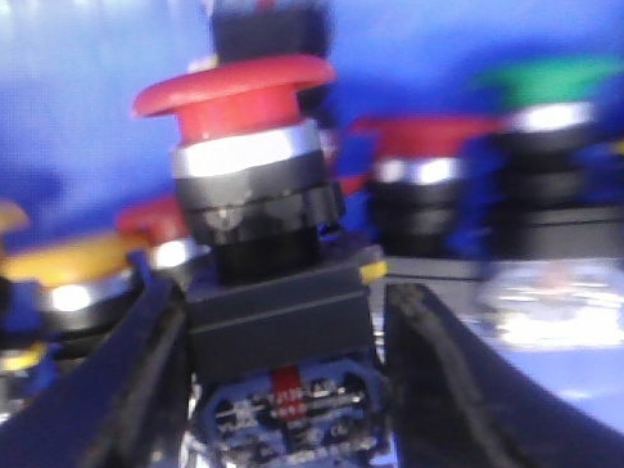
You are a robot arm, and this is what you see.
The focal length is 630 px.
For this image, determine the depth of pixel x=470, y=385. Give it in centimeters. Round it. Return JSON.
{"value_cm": 8}
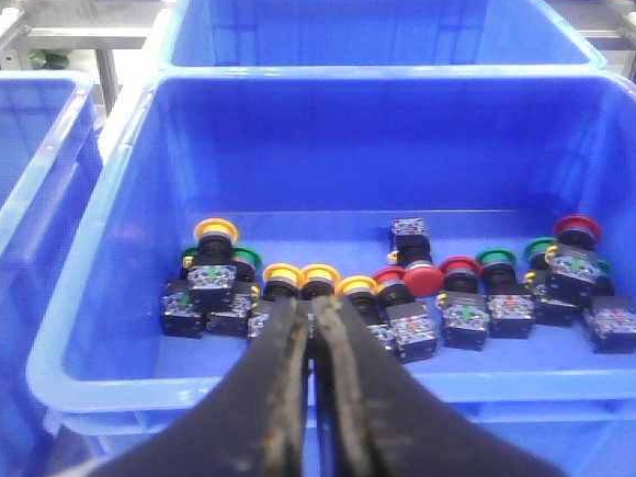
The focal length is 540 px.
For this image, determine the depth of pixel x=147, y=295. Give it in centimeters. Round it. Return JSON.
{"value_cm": 41}
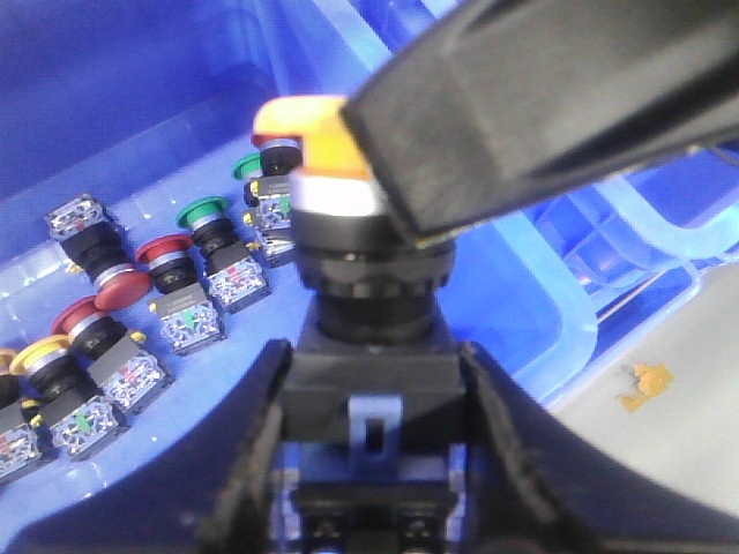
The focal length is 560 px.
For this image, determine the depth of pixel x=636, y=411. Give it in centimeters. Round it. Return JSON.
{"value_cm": 117}
